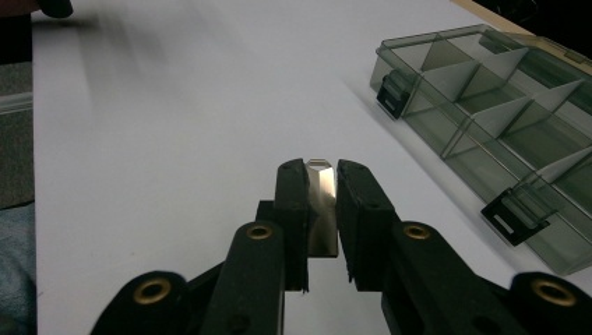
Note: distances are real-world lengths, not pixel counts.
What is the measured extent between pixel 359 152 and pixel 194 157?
115 mm

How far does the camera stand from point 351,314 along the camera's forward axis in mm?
150

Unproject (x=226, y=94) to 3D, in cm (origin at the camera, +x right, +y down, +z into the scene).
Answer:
(-5.6, -5.9, 24.7)

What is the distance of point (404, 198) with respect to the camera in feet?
0.650

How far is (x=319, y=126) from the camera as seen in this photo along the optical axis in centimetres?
23.4

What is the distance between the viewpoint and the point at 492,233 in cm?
18.8

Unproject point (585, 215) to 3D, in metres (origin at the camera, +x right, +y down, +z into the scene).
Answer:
(0.142, 0.024, 0.147)

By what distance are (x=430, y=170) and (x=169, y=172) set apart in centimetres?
17.8

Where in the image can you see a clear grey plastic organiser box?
[489, 105]

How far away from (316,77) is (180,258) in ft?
0.627

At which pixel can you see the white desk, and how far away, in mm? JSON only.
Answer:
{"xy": [175, 138], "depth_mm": 211}

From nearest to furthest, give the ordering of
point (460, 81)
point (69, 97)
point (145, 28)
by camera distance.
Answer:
point (69, 97)
point (460, 81)
point (145, 28)

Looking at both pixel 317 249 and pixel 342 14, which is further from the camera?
pixel 342 14

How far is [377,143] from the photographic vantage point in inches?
9.01

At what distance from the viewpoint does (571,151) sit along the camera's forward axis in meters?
0.201

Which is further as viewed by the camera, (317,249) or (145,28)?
(145,28)

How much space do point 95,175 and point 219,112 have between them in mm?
93

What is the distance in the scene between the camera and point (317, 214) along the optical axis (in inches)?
3.54

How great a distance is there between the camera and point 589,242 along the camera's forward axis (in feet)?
0.489
